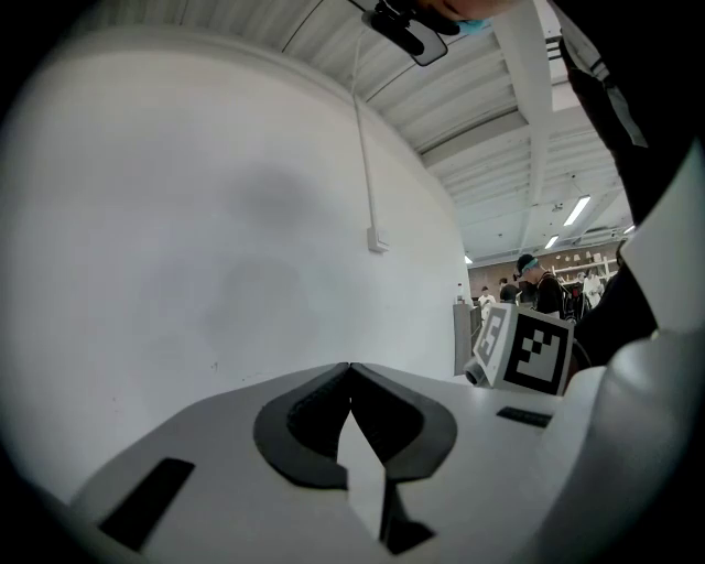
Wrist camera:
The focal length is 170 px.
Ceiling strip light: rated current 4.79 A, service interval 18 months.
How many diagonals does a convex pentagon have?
A convex pentagon has five diagonals.
Can you tell me whether point (484, 250) or point (445, 239) is closer to the camera? Answer in a sentence.
It looks like point (445, 239) is nearer.
What is the distance between the camera and the plain white wall seen at (219, 219) in metres? Answer in a sentence.
The plain white wall seen at (219, 219) sits about 0.30m away.
how far away is point (440, 205) from the camera in this shot
Use metres. Tell me briefly.
1.45m.
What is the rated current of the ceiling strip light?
4.79 A
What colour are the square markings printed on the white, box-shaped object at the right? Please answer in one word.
Black
How far does the camera sit from point (426, 256) in metres? Answer in a sentence.
The depth is 0.98m.
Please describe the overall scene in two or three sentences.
A gripper with dark fingers is in the foreground, and a plain white wall fills much of the view beyond it. To the right, a white object bearing black square markers is visible in front of a room where several people are present. The ceiling above is pale and ridged, with bright strip lights in the distance.
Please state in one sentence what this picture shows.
The picture shows a wide-angle view from a gripper with dark fingers facing a white wall, with people in a room visible to the right.
